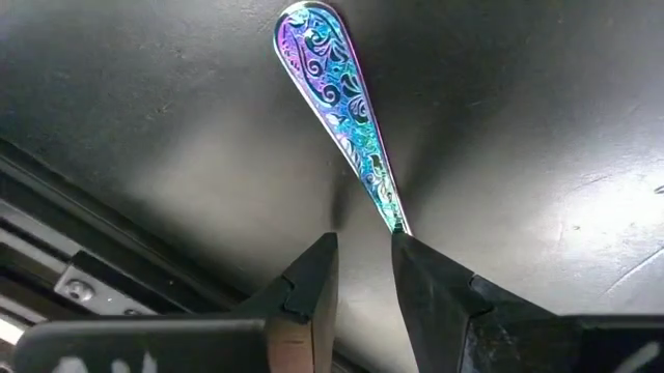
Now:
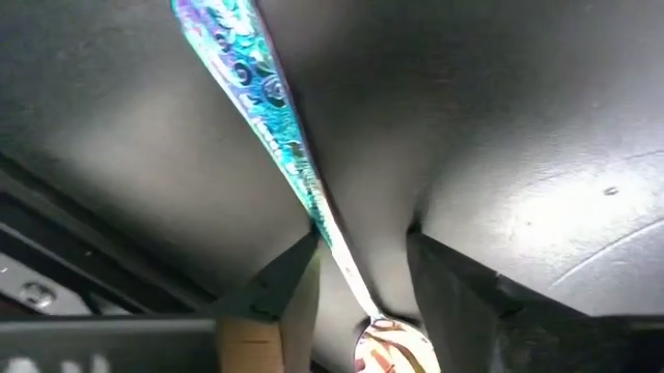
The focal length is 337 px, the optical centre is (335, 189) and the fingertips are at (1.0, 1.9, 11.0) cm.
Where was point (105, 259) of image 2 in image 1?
[185, 287]
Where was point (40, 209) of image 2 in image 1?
[129, 246]
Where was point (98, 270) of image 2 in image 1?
[182, 298]
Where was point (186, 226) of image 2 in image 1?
[253, 254]
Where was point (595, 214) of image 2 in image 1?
[646, 214]
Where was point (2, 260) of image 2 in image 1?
[108, 291]
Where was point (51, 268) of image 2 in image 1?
[146, 297]
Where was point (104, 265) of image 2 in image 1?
[186, 293]
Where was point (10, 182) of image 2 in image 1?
[106, 224]
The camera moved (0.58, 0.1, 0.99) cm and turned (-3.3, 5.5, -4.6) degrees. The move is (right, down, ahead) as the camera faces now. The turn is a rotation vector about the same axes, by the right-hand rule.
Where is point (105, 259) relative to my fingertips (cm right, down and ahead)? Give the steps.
Same point in image 1: (185, 287)
Lens distortion: small
Corrected for the turn = (185, 287) rotated by (3.3, -5.5, 4.6) degrees = (140, 257)
Parallax in x = 140 - 105 = 35 px
Pixels from centre = 140 - 335 = -195 px
Depth = (focal length * move right - pixels from centre * move ahead) / parallax = (337 * 0.58 - (-195) * 0.99) / 35 = (195.46 - (-193.05)) / 35 = 388.51 / 35 = 11.1 cm
Right of the camera = (x - centre x) * depth / focal length = (105 - 335) * 11.1 / 337 = -7.6 cm
Down from the camera = (y - centre y) * depth / focal length = (259 - 189) * 11.1 / 337 = 2.3 cm
From the fingertips = (right, down, depth) - fingertips = (-7.6, 2.3, 11.1) - (1.0, 1.9, 11.0) = (-8.6, 0.4, 0.1) cm
If I closed now, would that point be between the fingertips? no
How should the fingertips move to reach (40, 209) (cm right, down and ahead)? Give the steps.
Same point in image 1: (129, 246)
Lens distortion: small
Corrected for the turn = (129, 246) rotated by (3.3, -5.5, 4.6) degrees = (80, 210)
Parallax in x = 80 - 40 = 40 px
Pixels from centre = 80 - 335 = -255 px
Depth = (focal length * move right - pixels from centre * move ahead) / parallax = (337 * 0.58 - (-255) * 0.99) / 40 = (195.46 - (-252.45)) / 40 = 447.91 / 40 = 11.2 cm
Right of the camera = (x - centre x) * depth / focal length = (40 - 335) * 11.2 / 337 = -9.8 cm
Down from the camera = (y - centre y) * depth / focal length = (209 - 189) * 11.2 / 337 = 0.7 cm
From the fingertips = (right, down, depth) - fingertips = (-9.8, 0.7, 11.2) - (1.0, 1.9, 11.0) = (-10.8, -1.2, 0.2) cm
If I closed now, would that point be between the fingertips? no
